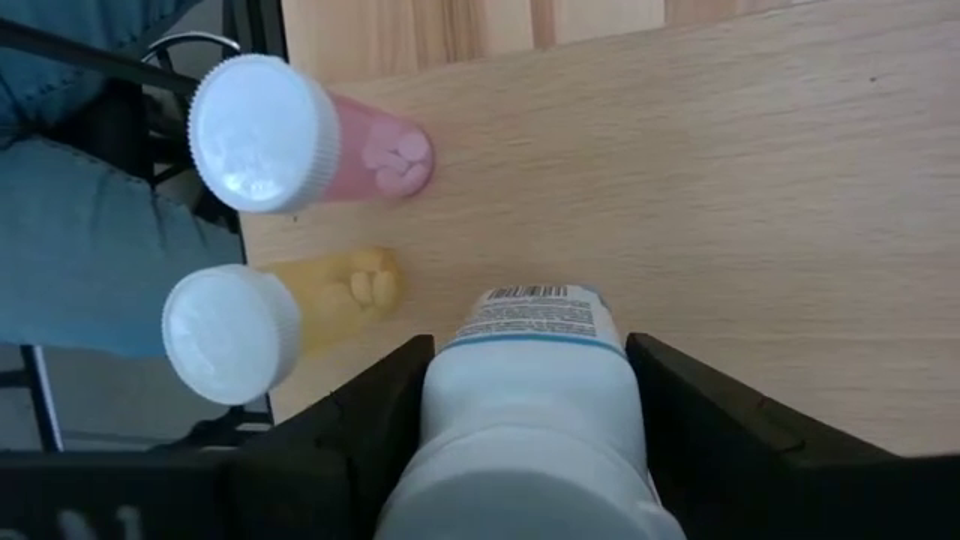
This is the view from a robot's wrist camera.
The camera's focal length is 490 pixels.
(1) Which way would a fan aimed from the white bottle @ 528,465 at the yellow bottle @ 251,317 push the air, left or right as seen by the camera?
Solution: Left
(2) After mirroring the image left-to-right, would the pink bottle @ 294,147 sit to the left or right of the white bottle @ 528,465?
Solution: Right
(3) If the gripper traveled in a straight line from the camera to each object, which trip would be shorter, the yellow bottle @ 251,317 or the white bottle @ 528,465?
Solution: The white bottle
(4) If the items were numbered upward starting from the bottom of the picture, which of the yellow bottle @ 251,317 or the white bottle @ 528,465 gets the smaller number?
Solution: The white bottle
